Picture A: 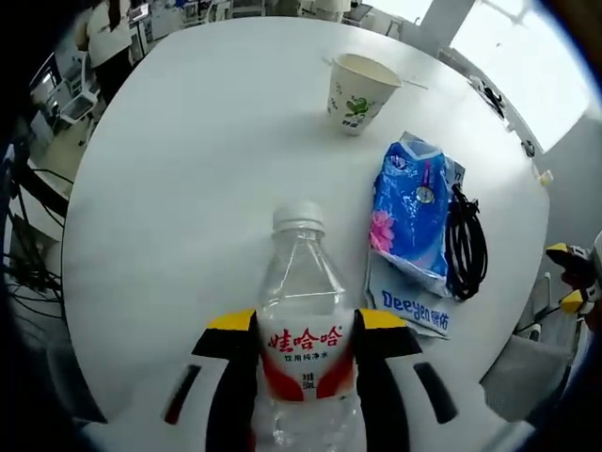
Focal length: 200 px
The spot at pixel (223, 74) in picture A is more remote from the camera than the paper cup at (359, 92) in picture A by 0.074 metres.
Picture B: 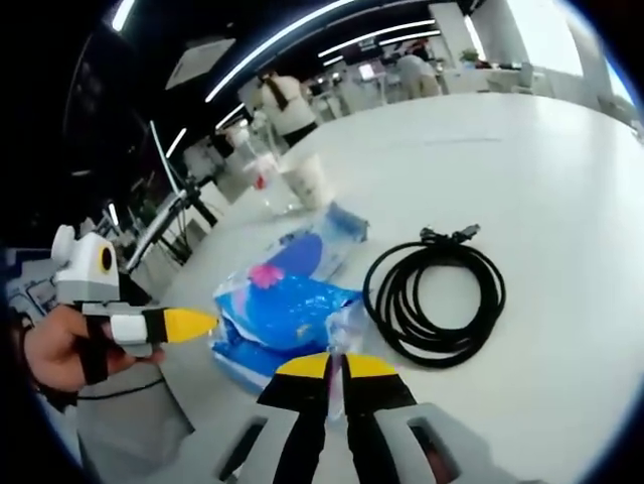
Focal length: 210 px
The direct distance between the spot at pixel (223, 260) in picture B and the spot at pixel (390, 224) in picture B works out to 0.316 metres.
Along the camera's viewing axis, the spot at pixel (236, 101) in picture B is 3.468 metres out.
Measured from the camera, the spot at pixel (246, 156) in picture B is 0.316 metres away.
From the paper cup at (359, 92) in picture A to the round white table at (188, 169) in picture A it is 0.176 metres.
